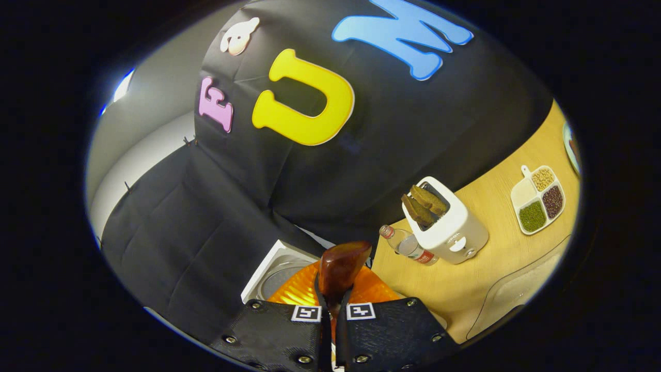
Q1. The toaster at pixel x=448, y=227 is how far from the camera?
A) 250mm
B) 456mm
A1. A

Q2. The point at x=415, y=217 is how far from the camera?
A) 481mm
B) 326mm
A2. B

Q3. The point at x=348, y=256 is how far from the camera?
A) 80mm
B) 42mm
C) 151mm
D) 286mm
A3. A

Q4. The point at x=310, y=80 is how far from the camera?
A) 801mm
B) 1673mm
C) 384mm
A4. C

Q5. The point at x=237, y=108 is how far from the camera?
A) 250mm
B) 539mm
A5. B

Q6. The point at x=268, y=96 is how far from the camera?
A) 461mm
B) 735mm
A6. A

